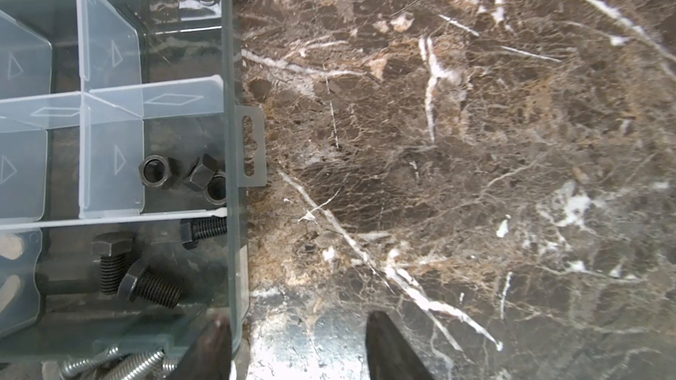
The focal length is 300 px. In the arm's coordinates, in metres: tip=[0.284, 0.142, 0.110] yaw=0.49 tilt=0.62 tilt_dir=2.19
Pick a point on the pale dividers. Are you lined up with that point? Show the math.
Pale dividers: at (4, 52)
Spot straight below the gripper: (310, 268)
Error right in the picture ≈ -0.191 m
Error up in the picture ≈ 0.128 m
Picture right, in the arm's axes = (cos(yaw), sin(yaw)) = (cos(0.49), sin(0.49)) = (0.882, 0.471)
Picture up, in the arm's axes = (-sin(yaw), cos(yaw)) = (-0.471, 0.882)
Move = error right × picture right + error up × picture up = -0.191 × (0.882, 0.471) + 0.128 × (-0.471, 0.882) = (-0.229, 0.023) m
New position = tip + move = (0.284, 0.142) + (-0.229, 0.023) = (0.055, 0.165) m
Length of the move = √((-0.229)² + 0.023²) = 0.230 m
Lined up (within 0.02 m)? 0.230 ≥ 0.02, so no
